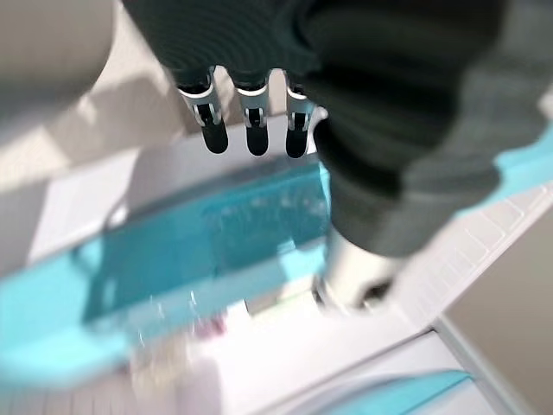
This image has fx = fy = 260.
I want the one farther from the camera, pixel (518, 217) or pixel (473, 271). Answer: Pixel (473, 271).
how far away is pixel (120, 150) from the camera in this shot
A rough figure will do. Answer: Approximately 75 centimetres.
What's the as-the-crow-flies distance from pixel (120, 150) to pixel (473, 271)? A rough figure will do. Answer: Approximately 85 centimetres.
